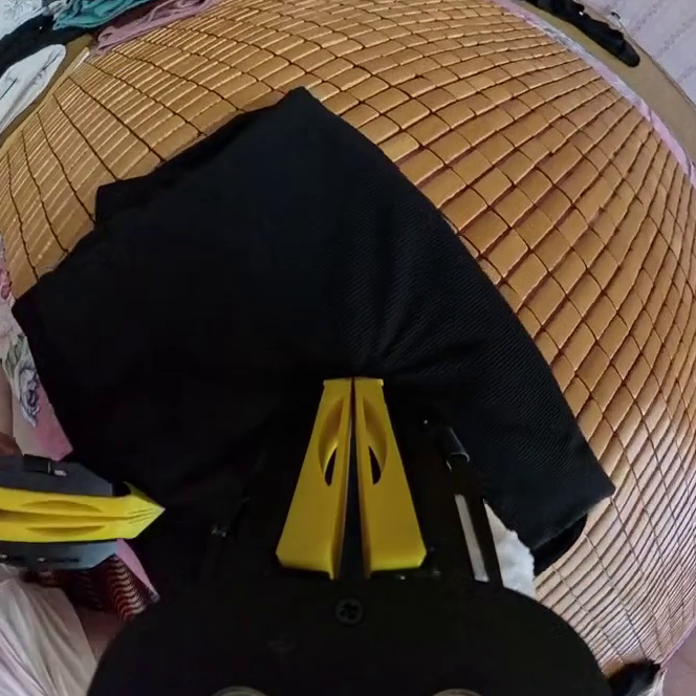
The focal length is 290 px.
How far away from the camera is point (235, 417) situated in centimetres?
13.1

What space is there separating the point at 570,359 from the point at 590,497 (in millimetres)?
90

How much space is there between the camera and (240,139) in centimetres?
14.4

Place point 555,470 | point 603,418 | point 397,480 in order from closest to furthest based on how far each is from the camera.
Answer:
point 397,480 < point 555,470 < point 603,418

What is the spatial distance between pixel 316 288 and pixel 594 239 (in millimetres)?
216

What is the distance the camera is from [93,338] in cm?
13.0

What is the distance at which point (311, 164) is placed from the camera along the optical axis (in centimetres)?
14.2

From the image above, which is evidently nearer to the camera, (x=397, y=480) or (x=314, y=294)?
(x=397, y=480)

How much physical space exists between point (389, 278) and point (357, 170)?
6.5 centimetres

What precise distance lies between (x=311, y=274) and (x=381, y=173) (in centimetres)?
6.8

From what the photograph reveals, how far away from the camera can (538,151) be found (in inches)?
7.06

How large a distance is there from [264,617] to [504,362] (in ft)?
0.445

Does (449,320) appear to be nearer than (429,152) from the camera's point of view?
Yes

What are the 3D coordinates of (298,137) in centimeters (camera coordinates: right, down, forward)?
(-2.8, -11.9, 14.3)

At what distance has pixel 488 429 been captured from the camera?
12.7cm

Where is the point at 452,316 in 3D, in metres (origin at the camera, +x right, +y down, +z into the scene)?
(0.049, -0.016, 0.133)

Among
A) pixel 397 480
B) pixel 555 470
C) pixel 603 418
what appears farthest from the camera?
pixel 603 418

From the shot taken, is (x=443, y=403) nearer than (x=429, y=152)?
Yes

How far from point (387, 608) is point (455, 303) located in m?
0.125

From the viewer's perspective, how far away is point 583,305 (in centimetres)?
16.6

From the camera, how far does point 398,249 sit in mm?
135

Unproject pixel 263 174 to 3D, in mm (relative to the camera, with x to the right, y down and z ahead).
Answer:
(-45, -93, 140)

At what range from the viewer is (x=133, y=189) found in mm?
145
